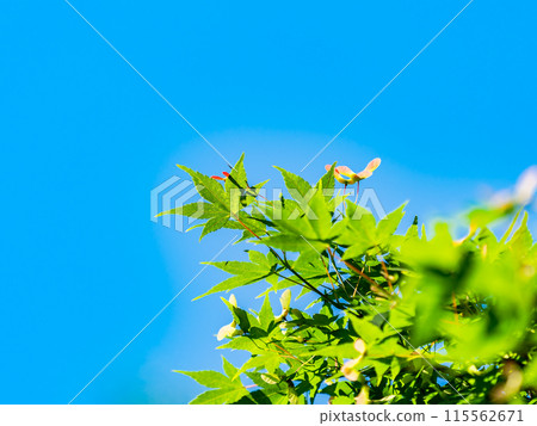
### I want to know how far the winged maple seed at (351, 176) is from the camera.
15.4 in.

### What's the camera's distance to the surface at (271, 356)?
14.9 in.

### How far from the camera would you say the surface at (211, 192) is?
14.9 in.

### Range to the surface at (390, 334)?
12.1 in.

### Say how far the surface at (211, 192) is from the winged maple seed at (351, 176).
3.0 in.

